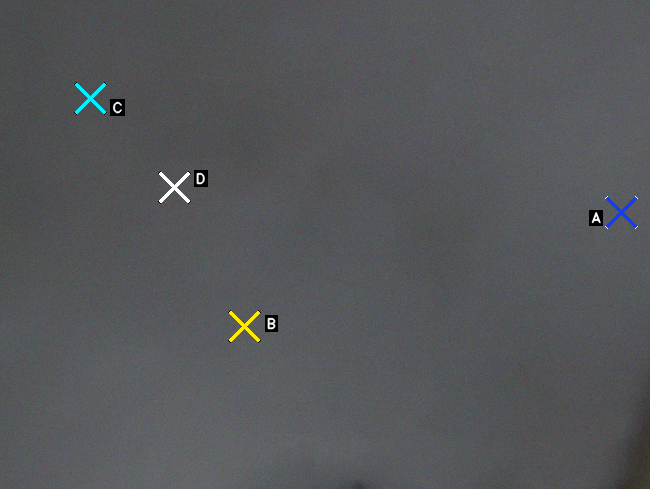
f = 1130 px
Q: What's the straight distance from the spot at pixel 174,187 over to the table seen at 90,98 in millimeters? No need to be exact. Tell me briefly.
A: The distance is about 11 millimeters.
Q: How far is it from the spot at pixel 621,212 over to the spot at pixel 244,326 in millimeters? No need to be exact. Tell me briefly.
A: I get 41 millimeters.
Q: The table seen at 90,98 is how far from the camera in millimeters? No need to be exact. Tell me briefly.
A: I'd estimate 107 millimeters.
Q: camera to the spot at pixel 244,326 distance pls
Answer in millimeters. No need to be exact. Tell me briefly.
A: About 118 millimeters from the camera.
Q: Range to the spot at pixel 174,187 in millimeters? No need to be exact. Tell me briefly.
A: It's roughly 111 millimeters from the lens.
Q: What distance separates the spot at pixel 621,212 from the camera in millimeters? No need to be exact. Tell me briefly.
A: About 116 millimeters.
